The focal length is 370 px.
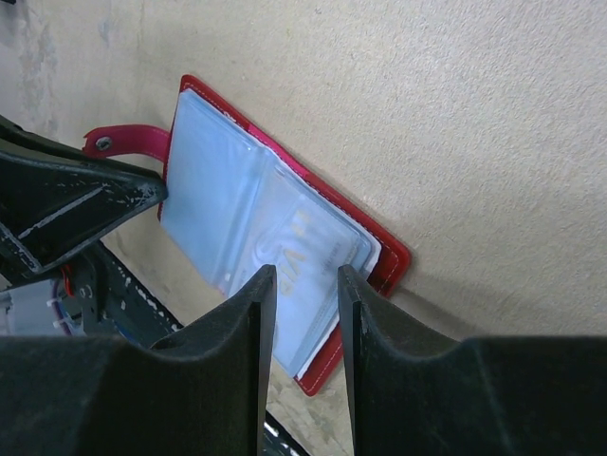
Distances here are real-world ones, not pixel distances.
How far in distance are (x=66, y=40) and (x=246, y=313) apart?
1.060ft

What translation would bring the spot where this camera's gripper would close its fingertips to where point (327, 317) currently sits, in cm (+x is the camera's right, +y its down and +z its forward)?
(0.9, 2.3, 2.0)

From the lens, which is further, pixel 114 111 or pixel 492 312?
pixel 114 111

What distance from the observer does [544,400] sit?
31 millimetres

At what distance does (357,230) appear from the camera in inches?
5.92

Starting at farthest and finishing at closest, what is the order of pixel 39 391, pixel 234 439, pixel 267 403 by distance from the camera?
pixel 267 403 > pixel 234 439 > pixel 39 391

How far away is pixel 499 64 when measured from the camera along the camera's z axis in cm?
11.1

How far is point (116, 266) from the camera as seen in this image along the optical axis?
329 mm

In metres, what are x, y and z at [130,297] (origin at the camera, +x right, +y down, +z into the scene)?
(-0.157, 0.056, 0.323)

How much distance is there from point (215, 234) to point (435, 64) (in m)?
0.14

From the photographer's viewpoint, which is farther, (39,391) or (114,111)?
(114,111)

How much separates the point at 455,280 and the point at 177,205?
0.17m

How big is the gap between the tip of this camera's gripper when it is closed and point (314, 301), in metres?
0.03

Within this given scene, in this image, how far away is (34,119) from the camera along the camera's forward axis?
1.277 feet

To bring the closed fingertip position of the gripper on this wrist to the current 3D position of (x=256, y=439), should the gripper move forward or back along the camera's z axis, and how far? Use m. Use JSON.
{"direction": "back", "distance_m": 0.057}

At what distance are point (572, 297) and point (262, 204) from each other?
12.9cm

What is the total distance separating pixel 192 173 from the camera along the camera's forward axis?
211 mm

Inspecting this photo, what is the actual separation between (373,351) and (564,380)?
0.142ft

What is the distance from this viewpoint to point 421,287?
0.14m

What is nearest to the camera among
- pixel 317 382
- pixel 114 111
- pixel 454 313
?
pixel 454 313

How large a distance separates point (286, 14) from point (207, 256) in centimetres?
13.3

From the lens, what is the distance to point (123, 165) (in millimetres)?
227

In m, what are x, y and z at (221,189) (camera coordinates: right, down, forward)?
(-0.047, -0.023, 0.198)

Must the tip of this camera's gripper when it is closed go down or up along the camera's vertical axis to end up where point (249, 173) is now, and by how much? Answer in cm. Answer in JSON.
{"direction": "up", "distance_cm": 4.5}

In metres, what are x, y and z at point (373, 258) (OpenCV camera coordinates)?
(0.025, 0.010, 0.147)

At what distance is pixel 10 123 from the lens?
0.690 feet

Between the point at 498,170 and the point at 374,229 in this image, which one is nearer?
the point at 498,170
